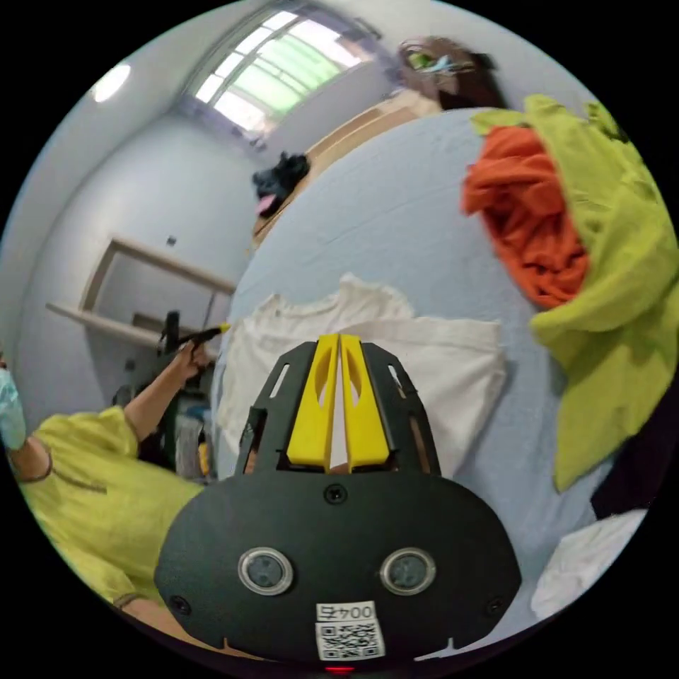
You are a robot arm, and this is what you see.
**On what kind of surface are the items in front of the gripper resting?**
They are resting on a surface covered with light blue fabric.

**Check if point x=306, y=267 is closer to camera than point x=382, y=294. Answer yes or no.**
No.

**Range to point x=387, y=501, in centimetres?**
Measured from the camera, point x=387, y=501 is 4.3 cm away.

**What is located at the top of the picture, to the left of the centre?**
It is a window with light coming through its panes.

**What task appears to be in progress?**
Someone appears to be handling or folding clothes with hand-held grippers.

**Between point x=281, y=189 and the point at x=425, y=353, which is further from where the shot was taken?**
In terms of distance to the camera, between the point at x=425, y=353 and point x=281, y=189 the larger belongs to point x=281, y=189.

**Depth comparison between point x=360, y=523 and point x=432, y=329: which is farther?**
Comparing point x=432, y=329 and point x=360, y=523, the more distant object is point x=432, y=329.

